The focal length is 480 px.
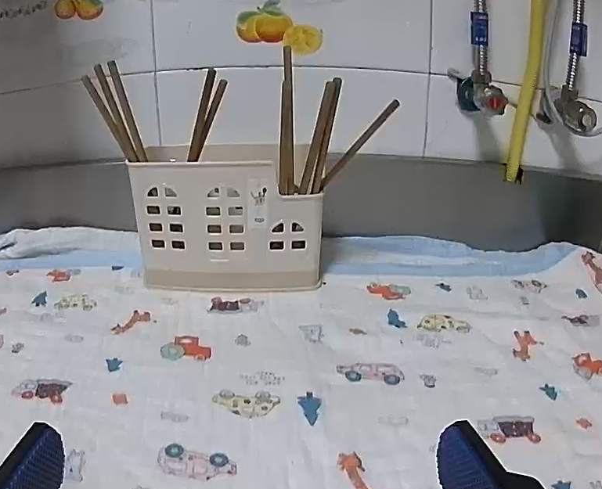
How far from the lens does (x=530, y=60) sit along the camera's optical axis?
0.531 metres

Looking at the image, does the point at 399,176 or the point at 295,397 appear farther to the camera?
the point at 399,176

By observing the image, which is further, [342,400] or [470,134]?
[470,134]

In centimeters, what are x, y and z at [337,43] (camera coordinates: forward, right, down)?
(54.4, 4.8, -24.2)

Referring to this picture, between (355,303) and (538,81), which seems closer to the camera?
(355,303)

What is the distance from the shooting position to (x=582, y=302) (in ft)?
1.657

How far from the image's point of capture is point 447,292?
20.53 inches

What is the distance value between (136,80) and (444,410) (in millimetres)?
497

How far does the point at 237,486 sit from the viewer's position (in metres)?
0.285

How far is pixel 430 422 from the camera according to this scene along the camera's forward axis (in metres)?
0.342

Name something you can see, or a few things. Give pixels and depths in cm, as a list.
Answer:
- chopsticks (287, 134): 43.3 cm
- cream holder (221, 223): 47.7 cm

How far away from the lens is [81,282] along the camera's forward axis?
51.8 cm

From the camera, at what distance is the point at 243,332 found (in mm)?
441

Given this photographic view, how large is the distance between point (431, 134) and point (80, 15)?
46.6cm

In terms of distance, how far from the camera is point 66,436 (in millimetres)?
308

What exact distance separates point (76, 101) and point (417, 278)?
0.476 meters

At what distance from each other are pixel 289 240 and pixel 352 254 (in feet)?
0.397

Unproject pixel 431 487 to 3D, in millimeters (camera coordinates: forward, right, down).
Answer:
(286, 92, 159)
